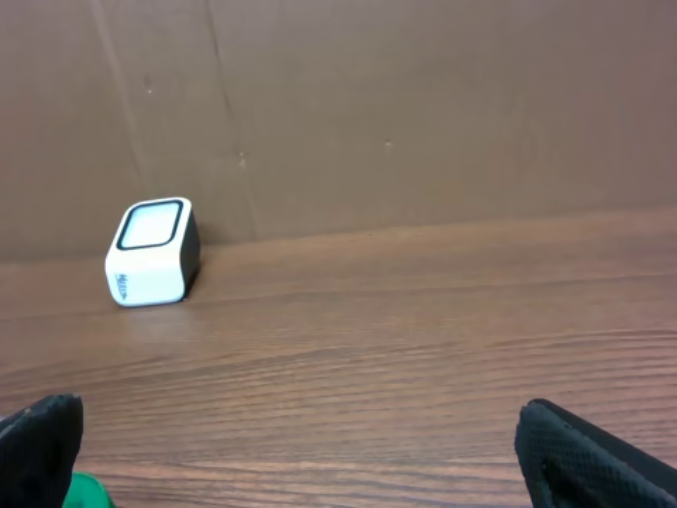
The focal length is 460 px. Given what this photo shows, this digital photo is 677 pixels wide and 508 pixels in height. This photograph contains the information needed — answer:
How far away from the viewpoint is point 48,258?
679 millimetres

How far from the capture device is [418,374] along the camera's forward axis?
1.217ft

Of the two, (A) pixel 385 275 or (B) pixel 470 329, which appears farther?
(A) pixel 385 275

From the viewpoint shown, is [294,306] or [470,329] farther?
[294,306]

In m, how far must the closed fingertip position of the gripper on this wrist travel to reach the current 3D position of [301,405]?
0.271

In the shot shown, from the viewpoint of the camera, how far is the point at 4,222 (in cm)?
66.4

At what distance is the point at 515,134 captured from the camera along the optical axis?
1.867ft

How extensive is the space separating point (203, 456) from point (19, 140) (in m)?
0.551

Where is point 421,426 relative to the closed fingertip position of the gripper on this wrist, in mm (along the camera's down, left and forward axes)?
(85, -65, 228)

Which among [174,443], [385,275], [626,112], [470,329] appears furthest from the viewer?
[626,112]

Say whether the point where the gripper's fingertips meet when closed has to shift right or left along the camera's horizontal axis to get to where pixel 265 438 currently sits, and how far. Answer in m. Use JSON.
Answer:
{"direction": "left", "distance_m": 0.044}

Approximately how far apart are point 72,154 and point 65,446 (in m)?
0.639

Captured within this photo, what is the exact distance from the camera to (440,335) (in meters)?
0.413

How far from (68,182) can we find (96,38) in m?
0.207

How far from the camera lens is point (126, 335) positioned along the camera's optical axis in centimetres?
46.5

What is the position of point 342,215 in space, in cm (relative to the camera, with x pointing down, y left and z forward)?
(-5.3, -0.3, 62.7)

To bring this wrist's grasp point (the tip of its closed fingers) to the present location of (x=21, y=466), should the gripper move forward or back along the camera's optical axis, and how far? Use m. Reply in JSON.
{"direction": "back", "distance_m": 0.022}

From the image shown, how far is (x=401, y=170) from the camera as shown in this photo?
1.953 feet

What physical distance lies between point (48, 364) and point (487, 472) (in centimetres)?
40.5

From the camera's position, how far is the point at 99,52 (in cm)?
54.9

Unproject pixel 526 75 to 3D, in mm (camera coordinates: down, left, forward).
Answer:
(-205, -214, 540)

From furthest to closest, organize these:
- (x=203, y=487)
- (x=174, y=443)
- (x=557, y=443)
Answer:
(x=174, y=443) > (x=203, y=487) > (x=557, y=443)

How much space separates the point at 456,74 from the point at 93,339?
50.2 centimetres

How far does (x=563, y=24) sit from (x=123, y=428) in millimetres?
591

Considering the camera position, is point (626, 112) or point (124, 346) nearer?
point (124, 346)

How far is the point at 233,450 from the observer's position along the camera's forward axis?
0.318 meters

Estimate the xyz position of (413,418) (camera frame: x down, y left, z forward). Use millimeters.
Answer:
(117, -53, 331)
